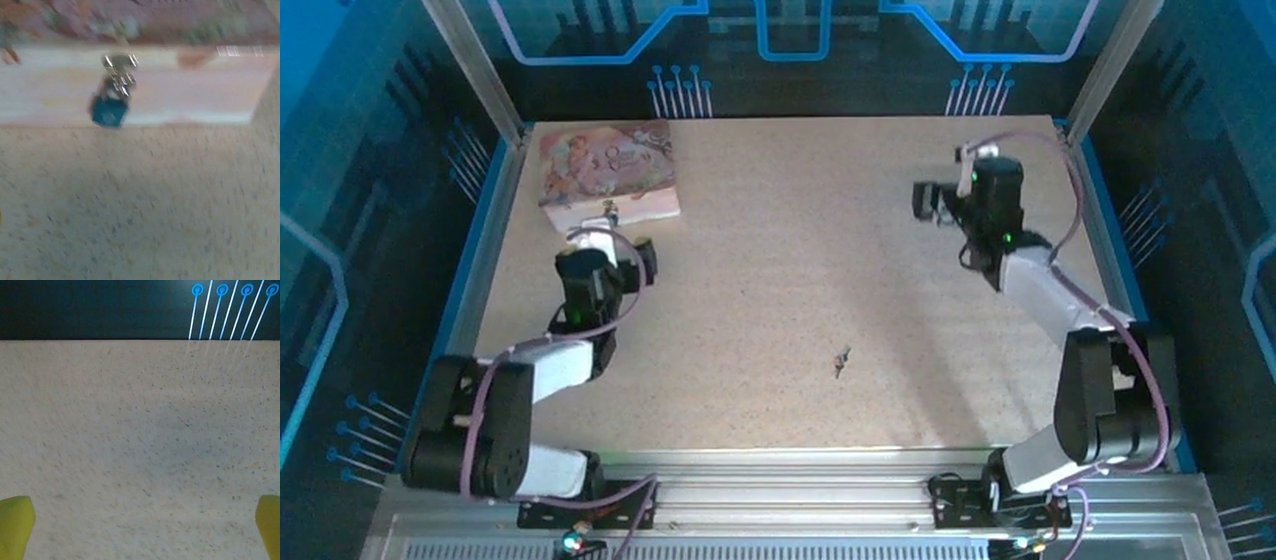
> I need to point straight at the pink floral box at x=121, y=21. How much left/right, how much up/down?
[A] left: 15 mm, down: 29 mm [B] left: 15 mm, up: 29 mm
B
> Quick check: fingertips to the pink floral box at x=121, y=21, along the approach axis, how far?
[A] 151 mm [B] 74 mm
A
